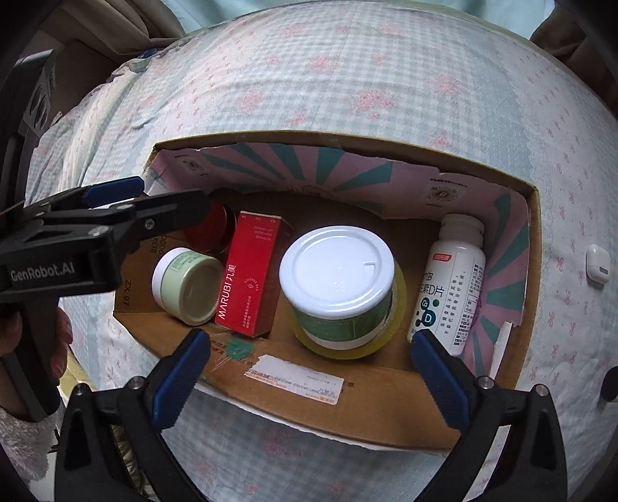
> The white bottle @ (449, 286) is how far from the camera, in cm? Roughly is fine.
15cm.
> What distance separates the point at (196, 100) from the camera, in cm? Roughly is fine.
30cm.
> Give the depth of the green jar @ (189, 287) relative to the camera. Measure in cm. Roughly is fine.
19cm.
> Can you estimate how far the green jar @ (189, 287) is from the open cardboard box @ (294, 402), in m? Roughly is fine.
0.13m.
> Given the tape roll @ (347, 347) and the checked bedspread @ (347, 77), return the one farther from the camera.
The checked bedspread.
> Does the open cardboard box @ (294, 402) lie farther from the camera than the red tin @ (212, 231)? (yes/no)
No.
